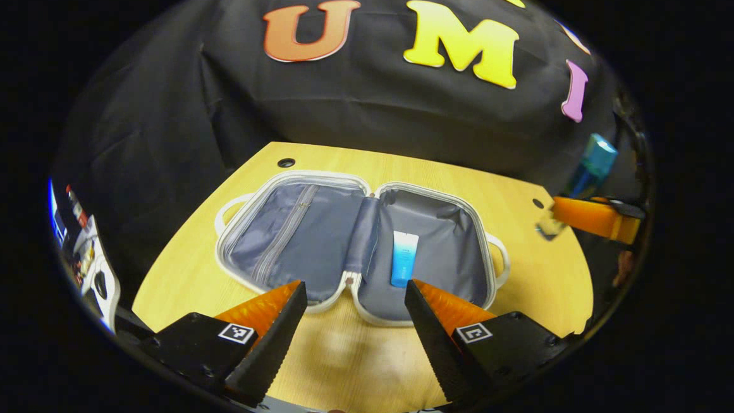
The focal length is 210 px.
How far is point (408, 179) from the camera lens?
525 mm

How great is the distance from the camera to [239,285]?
24.8 cm

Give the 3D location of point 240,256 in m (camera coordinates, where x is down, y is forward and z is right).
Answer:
(0.085, 0.244, -0.184)

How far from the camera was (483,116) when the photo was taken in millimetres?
465

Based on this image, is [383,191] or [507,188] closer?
[383,191]

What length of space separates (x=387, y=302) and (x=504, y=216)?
1.325ft

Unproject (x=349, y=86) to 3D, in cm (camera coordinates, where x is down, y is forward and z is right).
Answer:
(-37.4, 46.3, -4.5)

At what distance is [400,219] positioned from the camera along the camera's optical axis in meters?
0.39

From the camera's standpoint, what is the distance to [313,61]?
0.41 m

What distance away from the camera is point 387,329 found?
0.23 meters

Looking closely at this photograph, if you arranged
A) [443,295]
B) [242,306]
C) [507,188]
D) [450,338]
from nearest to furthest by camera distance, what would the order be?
[450,338] < [242,306] < [443,295] < [507,188]

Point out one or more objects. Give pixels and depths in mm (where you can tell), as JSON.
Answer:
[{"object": "small white suitcase", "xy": [286, 239], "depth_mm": 287}, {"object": "blue-and-white tube", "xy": [404, 258], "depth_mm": 304}, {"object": "wooden table", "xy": [336, 362]}]

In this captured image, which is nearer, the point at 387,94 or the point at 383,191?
the point at 383,191

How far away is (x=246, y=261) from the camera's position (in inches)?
9.45

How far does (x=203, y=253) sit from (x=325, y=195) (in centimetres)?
27.5

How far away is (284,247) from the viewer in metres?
0.28

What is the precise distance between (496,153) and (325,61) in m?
0.62

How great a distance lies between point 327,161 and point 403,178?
0.22 metres
